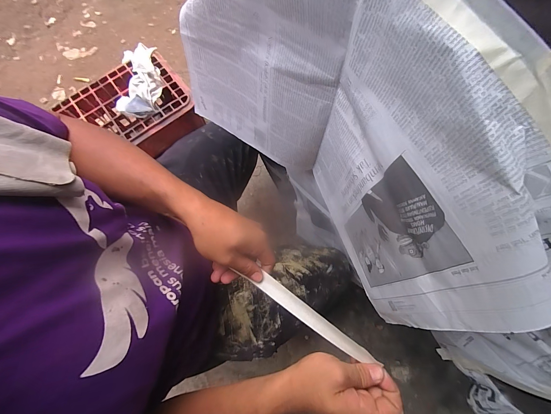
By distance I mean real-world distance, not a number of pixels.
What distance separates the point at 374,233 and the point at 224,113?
35.6cm

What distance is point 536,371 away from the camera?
0.314 meters

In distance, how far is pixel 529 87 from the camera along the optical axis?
0.527ft

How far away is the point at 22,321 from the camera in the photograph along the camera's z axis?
177 millimetres

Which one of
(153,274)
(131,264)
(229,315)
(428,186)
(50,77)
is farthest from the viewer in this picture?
(50,77)

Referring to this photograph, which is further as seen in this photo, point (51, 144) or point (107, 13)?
point (107, 13)

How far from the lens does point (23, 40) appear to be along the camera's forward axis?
114.5 cm

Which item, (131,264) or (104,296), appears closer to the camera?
(104,296)

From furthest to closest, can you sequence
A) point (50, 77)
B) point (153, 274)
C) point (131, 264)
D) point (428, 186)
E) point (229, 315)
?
point (50, 77) > point (229, 315) > point (153, 274) > point (131, 264) > point (428, 186)

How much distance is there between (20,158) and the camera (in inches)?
8.39

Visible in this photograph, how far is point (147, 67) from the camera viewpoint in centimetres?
79.0

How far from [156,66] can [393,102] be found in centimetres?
81.1

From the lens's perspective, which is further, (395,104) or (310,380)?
(310,380)

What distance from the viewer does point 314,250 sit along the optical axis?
64.5cm

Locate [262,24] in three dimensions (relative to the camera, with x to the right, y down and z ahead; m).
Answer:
(-0.016, -0.226, 0.325)

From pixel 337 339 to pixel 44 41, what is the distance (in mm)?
1608

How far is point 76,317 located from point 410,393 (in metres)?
0.914

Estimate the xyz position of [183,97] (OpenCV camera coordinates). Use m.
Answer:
(-0.271, -0.320, 0.770)

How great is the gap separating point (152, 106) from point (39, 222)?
2.139 ft

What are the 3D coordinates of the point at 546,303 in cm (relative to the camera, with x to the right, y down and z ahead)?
(18.8, 6.7, 18.3)

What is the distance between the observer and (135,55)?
2.699 ft

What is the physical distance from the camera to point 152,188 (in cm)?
33.7

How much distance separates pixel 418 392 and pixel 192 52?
3.389 ft
